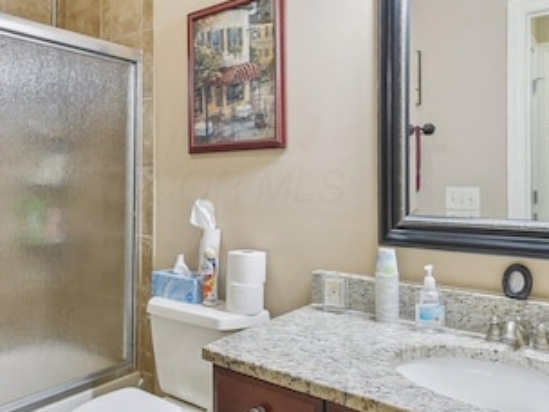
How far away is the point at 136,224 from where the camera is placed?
77.9 inches

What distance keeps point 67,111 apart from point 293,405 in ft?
4.47

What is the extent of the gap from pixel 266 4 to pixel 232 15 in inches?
5.6

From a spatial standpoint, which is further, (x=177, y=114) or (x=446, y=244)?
(x=177, y=114)

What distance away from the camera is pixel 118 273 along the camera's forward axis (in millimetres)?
1964

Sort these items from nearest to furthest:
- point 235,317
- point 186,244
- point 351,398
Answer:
point 351,398
point 235,317
point 186,244

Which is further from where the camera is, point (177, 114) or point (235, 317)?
point (177, 114)

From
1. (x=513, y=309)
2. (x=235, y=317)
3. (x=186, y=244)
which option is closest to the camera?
(x=513, y=309)

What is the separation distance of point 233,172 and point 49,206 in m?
0.69

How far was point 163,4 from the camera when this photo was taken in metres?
1.85

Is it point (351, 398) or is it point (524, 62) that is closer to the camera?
point (351, 398)

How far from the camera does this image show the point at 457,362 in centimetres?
112

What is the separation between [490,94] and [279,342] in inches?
30.7

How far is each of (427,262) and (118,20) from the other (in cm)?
158

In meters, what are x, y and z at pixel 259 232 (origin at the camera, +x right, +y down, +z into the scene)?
(-0.06, 0.08, 1.62)

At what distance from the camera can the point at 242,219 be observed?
1.66 m

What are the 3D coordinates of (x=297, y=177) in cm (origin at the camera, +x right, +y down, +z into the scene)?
(6, -9, 153)

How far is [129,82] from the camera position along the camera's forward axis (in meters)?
1.94

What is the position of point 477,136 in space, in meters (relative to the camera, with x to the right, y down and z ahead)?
(0.49, -0.18, 1.25)

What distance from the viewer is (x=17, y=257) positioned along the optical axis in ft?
5.32

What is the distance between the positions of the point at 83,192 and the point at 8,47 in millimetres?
574

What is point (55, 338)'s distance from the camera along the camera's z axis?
1.76 meters

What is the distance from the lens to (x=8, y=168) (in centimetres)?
158
